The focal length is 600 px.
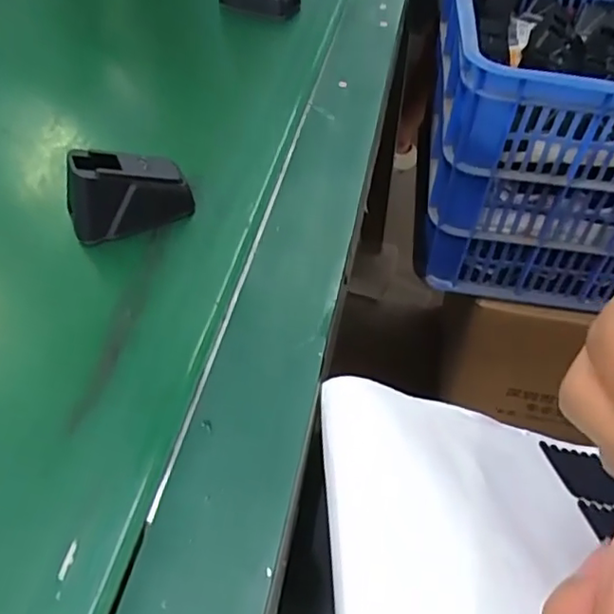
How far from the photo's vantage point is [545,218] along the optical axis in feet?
2.178

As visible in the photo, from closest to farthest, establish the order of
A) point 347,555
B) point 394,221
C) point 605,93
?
point 347,555
point 605,93
point 394,221

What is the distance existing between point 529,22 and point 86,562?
0.803 m

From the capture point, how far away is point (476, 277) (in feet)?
2.441

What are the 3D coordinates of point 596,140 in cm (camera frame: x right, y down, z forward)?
(28.5, -16.4, 57.9)

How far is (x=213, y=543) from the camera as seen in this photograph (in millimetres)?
233

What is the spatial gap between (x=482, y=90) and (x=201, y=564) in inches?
19.21

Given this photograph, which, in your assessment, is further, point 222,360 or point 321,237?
point 321,237

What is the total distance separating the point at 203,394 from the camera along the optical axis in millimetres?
275

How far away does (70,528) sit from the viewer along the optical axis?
24.0 cm

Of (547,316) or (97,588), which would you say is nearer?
(97,588)

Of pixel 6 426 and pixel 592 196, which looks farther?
pixel 592 196

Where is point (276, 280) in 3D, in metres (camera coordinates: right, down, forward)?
(-0.016, -0.014, 0.322)

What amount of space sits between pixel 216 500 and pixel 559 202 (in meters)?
0.538

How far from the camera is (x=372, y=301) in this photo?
4.096ft

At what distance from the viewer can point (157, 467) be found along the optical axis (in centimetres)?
25.9

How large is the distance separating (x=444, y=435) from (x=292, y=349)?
0.084 meters

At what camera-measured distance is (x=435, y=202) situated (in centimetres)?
70.3

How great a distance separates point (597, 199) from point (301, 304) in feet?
1.528

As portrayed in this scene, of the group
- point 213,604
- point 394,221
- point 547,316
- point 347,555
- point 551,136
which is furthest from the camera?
point 394,221

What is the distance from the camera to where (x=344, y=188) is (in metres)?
0.372

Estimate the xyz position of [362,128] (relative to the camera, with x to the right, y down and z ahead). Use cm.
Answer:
(4.0, -12.8, 42.6)

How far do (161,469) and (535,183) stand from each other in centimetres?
51.2
